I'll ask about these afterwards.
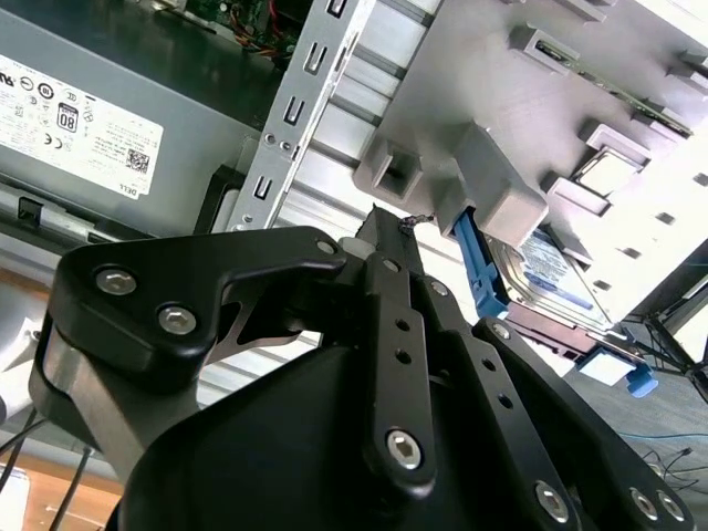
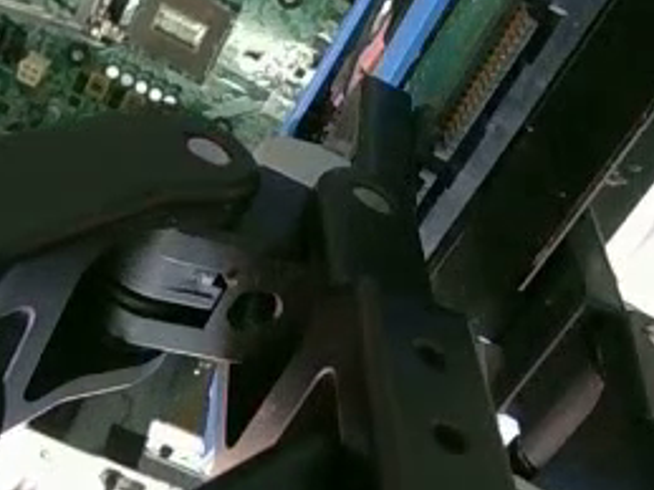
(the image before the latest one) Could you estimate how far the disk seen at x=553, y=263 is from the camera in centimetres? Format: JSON {"answer_cm": 31.6}
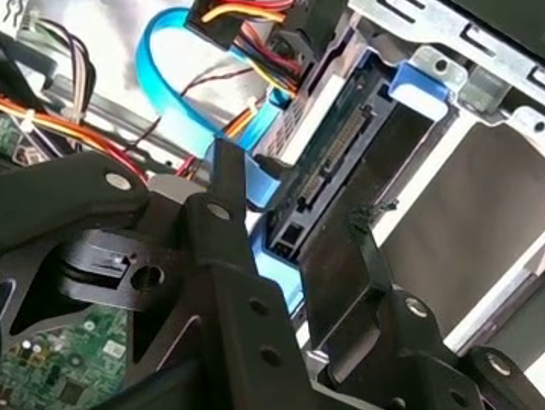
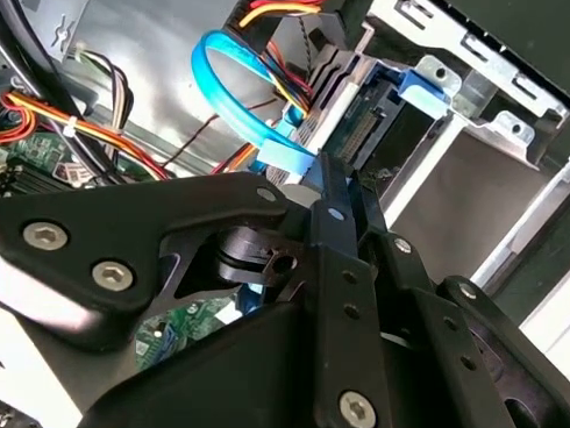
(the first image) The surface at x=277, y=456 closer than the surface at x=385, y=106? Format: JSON {"answer": true}
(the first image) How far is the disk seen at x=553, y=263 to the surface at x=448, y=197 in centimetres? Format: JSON {"answer_cm": 9.8}
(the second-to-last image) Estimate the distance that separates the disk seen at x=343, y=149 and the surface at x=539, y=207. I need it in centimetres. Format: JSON {"answer_cm": 7.3}
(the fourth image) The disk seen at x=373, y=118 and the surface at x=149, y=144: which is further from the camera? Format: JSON {"answer": "surface at x=149, y=144"}
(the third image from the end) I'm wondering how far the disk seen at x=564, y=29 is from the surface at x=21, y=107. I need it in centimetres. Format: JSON {"answer_cm": 41.2}
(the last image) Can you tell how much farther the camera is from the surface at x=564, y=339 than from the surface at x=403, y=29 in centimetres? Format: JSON {"answer_cm": 26.1}
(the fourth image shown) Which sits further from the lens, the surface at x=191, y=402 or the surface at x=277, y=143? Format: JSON {"answer": "surface at x=277, y=143"}
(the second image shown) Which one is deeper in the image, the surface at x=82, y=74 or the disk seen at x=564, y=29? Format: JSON {"answer": "surface at x=82, y=74"}
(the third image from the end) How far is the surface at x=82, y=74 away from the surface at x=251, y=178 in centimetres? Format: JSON {"answer_cm": 39.2}
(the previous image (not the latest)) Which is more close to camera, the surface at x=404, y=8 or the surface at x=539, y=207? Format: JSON {"answer": "surface at x=404, y=8"}
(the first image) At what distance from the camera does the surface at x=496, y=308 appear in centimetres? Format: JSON {"answer_cm": 23.9}
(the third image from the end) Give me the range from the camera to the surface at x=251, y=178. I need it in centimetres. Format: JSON {"answer_cm": 11.2}
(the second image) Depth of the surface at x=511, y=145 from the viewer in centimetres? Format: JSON {"answer_cm": 13.3}
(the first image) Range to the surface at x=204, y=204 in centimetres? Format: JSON {"answer_cm": 20.5}
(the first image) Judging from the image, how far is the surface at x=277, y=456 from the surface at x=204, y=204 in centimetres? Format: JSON {"answer_cm": 16.4}
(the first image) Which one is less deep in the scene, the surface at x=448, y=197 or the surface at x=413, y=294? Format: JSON {"answer": "surface at x=413, y=294"}
